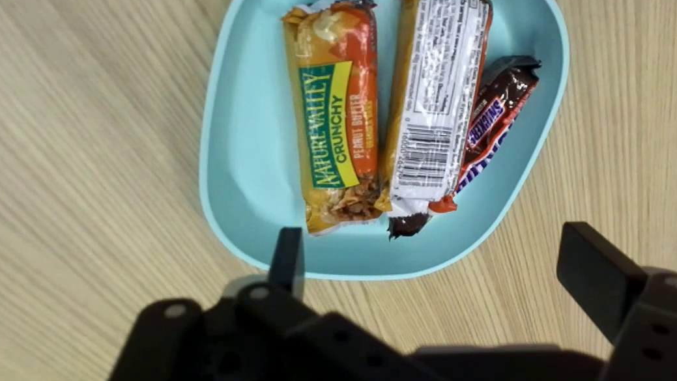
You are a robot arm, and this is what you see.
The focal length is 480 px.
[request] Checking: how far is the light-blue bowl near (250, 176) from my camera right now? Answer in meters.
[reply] about 0.266 meters
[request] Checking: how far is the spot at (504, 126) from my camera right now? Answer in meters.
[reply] about 0.258 meters
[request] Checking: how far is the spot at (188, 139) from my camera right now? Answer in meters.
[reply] about 0.250 meters
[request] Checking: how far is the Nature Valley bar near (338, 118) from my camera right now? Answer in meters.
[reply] about 0.230 meters
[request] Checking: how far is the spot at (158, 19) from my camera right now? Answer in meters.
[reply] about 0.217 meters
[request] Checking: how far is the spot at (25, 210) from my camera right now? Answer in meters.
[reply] about 0.246 meters
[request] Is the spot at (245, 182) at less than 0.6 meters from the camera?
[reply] yes
